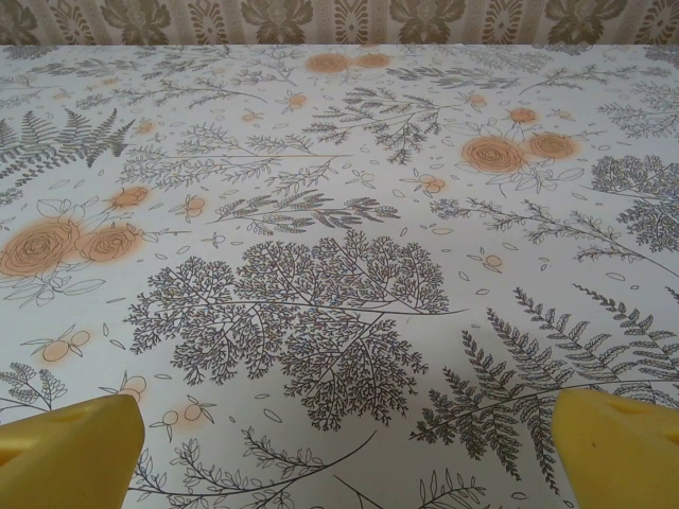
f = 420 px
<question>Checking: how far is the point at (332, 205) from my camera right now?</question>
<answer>Around 24.8 centimeters.</answer>
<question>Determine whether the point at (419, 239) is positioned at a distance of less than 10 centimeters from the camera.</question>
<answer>No.</answer>
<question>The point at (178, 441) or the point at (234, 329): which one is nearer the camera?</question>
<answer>The point at (178, 441).</answer>
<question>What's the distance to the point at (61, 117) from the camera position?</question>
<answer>Around 33.0 centimeters.</answer>
